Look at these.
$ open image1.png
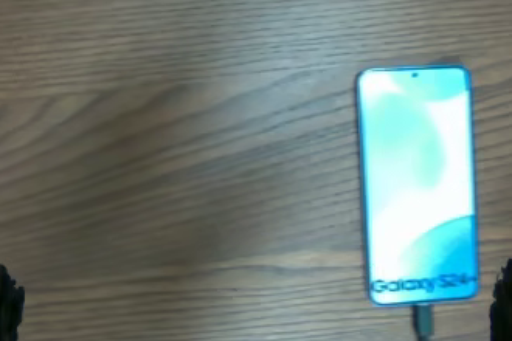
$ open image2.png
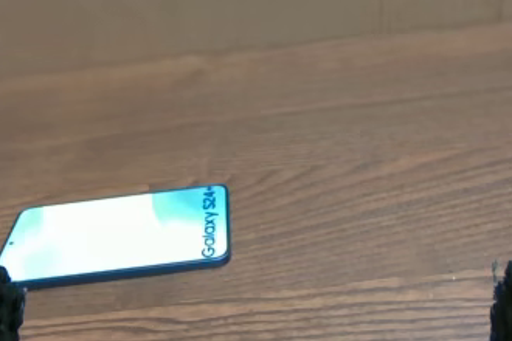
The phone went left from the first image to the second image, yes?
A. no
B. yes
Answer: B.
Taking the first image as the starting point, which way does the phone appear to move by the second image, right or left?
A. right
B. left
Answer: B.
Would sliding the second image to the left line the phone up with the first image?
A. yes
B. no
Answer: B.
